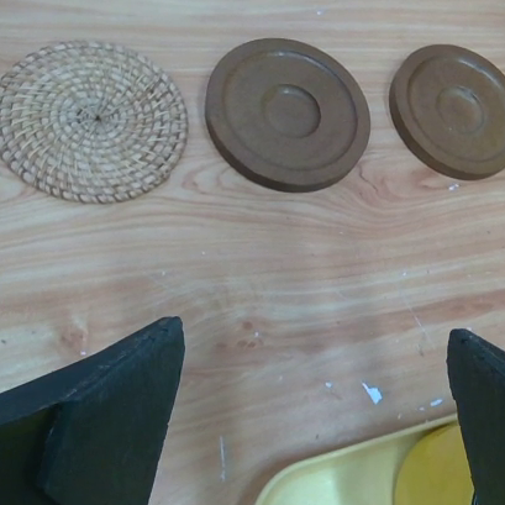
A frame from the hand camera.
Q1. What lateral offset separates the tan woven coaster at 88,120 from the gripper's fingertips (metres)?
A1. 0.137 to the left

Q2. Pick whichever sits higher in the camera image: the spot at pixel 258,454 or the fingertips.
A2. the fingertips

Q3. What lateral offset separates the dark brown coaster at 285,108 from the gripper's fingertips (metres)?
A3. 0.024 to the left

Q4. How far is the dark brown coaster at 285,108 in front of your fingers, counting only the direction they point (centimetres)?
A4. 20.6

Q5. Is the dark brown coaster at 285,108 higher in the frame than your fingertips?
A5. yes

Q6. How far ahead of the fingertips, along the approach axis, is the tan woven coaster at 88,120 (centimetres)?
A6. 16.6

